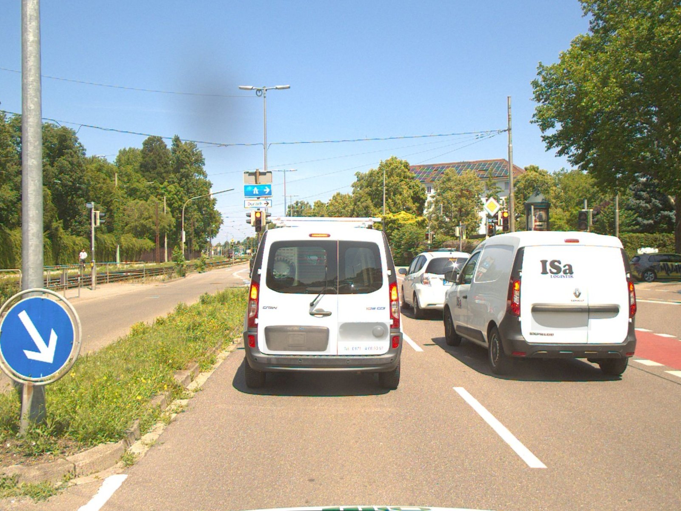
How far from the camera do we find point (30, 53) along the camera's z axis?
5.40 metres

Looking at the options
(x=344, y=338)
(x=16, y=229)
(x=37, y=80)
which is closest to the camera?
(x=37, y=80)

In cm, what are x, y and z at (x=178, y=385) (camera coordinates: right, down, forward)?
(-170, 129, 720)

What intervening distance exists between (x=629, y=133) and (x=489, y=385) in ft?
143

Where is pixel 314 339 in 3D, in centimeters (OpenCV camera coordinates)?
(-27, 84, 726)

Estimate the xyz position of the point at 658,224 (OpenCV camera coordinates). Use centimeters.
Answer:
(3265, -303, 7059)

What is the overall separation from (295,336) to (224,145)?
25766mm

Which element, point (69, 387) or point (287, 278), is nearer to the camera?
point (69, 387)

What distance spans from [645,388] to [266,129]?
83.1 ft

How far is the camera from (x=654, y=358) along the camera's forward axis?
10.1m

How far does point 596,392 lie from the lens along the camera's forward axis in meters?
7.67

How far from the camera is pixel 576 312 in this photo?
8244mm

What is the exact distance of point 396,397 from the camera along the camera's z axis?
7.39m

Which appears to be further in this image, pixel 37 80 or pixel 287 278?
pixel 287 278

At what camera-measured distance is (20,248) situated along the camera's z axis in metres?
52.0

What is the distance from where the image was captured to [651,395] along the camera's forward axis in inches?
294

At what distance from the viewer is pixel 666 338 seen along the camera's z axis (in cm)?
1261

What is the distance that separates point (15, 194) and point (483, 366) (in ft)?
179

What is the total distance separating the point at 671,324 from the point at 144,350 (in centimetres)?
1166

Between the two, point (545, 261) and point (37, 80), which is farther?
point (545, 261)

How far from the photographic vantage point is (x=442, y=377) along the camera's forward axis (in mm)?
8452

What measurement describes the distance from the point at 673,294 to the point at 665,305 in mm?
5364

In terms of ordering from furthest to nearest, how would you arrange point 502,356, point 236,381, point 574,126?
point 574,126
point 502,356
point 236,381
